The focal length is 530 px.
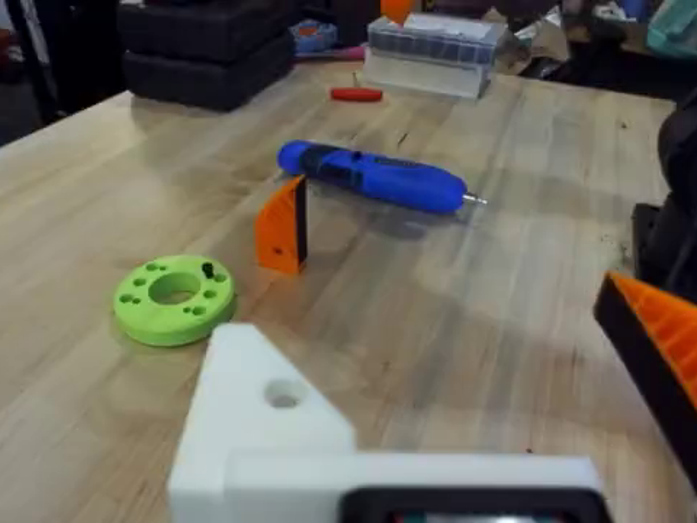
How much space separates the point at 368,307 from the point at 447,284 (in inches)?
3.02

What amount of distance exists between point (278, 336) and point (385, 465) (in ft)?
0.987

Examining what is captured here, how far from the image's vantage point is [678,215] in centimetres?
43.3

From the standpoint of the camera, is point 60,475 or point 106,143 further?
point 106,143

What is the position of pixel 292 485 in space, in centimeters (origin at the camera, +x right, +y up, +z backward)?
(-1.1, -4.3, -10.0)

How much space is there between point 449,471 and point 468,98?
78.7cm

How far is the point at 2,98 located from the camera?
9.051 ft

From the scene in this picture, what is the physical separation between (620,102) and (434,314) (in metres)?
0.611

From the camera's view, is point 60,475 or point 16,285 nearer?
point 60,475

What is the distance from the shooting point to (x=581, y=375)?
0.376 metres

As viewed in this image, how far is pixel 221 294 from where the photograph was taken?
40.1 cm

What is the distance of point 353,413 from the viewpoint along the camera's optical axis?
0.343 m

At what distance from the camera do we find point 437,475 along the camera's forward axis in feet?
0.328

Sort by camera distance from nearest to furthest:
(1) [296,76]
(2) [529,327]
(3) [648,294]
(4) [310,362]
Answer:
(3) [648,294]
(4) [310,362]
(2) [529,327]
(1) [296,76]

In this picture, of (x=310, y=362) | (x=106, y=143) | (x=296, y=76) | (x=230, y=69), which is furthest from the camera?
(x=296, y=76)

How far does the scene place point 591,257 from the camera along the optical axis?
0.491m

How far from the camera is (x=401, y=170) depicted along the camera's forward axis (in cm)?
52.6

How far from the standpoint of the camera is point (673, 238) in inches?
17.27

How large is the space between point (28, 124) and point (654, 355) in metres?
2.944

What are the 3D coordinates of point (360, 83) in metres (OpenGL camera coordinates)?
(0.020, 0.284, -0.849)

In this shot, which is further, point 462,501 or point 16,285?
point 16,285

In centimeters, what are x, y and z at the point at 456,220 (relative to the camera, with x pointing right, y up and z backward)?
(11.0, 4.2, -53.4)

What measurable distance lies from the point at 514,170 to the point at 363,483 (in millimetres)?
581
